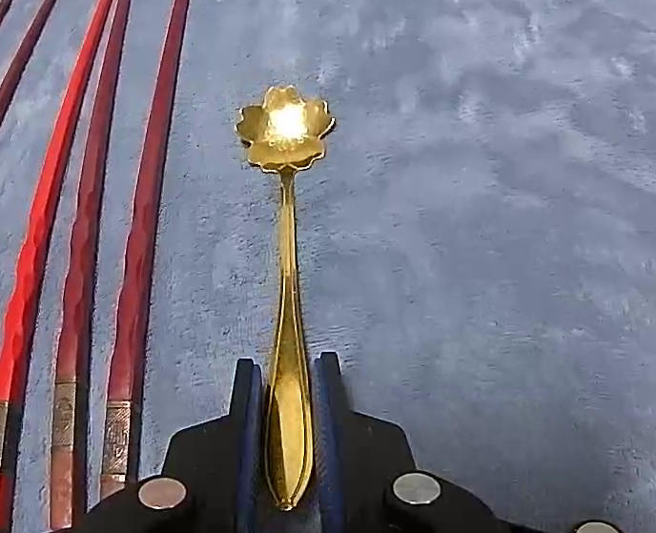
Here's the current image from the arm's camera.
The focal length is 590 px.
pixel 305,495 distance from viewpoint: 12.4 cm
pixel 452,307 or pixel 217,64 nearer camera: Pixel 452,307
pixel 156,37 distance from lens: 20.9 cm
pixel 279,311 range from camera: 14.4 cm
measured depth of pixel 163,90: 18.8 cm
pixel 46,28 distance from viewpoint: 22.5 cm
real distance pixel 217,64 to pixel 46,28: 9.7 cm
point-to-point distance pixel 279,311–pixel 452,307: 4.2 cm
